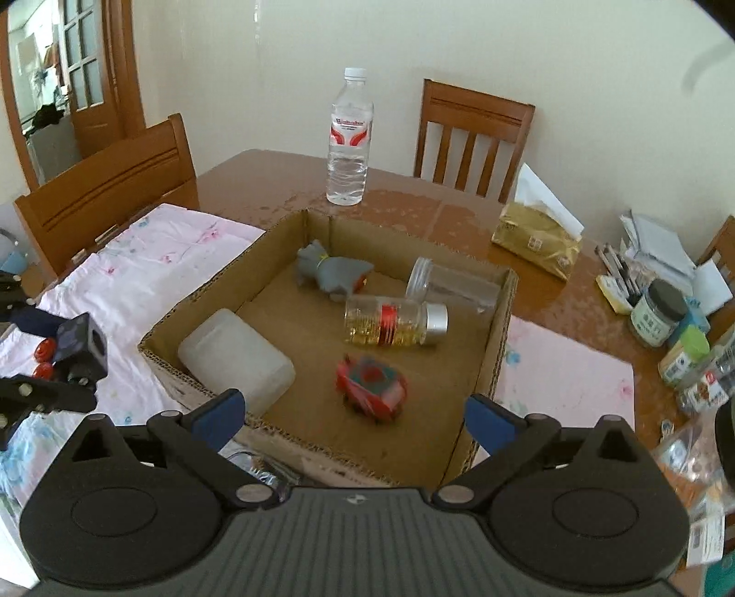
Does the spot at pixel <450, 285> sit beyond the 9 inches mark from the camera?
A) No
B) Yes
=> B)
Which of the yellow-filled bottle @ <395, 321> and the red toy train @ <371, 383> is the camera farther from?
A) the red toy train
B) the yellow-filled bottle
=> B)
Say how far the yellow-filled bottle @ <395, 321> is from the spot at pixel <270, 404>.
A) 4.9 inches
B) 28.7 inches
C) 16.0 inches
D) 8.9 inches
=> A)
